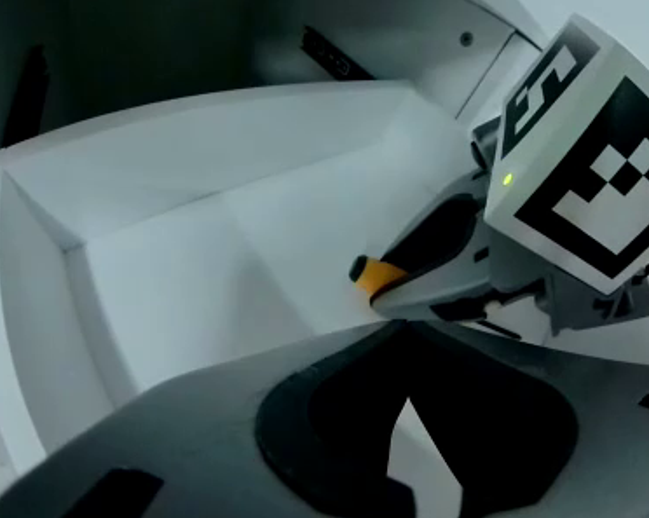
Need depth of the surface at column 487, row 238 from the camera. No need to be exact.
106 millimetres
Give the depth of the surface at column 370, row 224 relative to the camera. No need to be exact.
229 millimetres
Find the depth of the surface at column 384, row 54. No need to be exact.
251 millimetres
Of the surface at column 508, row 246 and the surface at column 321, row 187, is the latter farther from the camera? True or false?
true
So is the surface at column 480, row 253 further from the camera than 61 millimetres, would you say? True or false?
true
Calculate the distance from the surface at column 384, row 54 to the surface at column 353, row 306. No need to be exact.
286 millimetres
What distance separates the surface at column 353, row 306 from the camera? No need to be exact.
191 millimetres
